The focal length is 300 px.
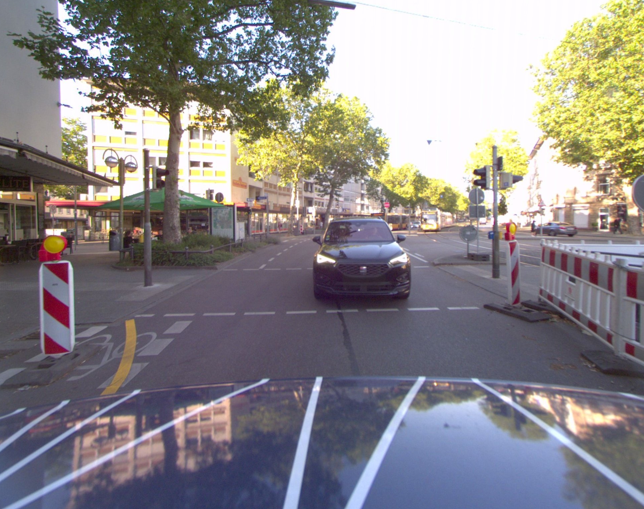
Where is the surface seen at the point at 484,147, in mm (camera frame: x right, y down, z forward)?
(31880, -21091, 58249)

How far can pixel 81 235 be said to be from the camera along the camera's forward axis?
3224 cm

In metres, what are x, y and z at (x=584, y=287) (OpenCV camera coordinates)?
(3.20, 0.39, 3.79)

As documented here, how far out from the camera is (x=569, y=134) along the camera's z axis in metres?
27.4

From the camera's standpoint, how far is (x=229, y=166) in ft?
102

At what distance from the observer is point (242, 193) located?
112 feet

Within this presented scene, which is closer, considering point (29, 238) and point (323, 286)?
point (323, 286)

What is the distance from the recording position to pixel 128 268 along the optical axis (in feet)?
33.3

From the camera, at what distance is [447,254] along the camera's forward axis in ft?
46.9

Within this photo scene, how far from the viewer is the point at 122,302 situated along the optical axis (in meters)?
6.67

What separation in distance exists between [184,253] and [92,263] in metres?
5.40

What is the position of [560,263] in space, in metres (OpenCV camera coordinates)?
(3.44, 0.12, 4.44)

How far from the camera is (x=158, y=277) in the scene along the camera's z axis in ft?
30.8

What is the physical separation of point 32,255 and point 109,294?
333 inches

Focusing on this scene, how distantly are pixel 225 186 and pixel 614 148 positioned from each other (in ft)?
114

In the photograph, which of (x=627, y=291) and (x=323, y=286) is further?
(x=323, y=286)

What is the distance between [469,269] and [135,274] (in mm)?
10790

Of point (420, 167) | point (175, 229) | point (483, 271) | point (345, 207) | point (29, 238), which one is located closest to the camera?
point (483, 271)

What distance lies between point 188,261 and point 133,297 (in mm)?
3280

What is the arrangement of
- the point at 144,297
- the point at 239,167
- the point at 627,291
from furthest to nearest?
the point at 239,167 > the point at 144,297 > the point at 627,291

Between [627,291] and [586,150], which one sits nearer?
[627,291]

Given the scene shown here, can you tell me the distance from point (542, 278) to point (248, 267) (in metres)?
8.70

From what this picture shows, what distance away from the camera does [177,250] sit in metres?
10.7
